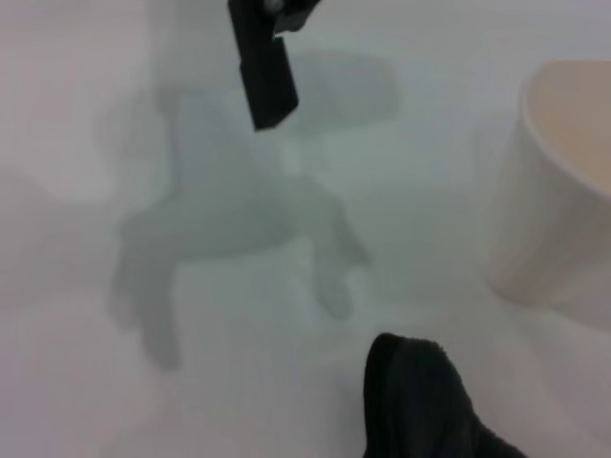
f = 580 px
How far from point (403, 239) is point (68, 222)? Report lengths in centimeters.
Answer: 15.1 cm
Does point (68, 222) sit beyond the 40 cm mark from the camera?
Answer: No
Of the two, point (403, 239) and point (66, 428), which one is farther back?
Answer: Point (403, 239)
